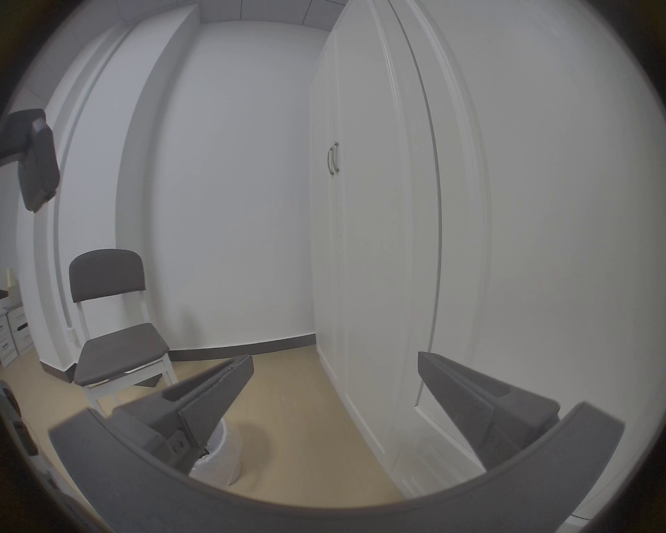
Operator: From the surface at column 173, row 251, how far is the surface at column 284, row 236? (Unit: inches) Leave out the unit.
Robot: 28.1
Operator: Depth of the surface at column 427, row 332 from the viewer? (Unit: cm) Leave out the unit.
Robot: 26.9
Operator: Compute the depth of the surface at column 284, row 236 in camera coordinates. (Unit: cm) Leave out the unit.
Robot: 111.5
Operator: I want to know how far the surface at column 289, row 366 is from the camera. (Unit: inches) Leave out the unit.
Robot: 40.7
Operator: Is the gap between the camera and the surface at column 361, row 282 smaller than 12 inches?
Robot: No
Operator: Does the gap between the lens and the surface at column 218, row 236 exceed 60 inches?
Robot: No
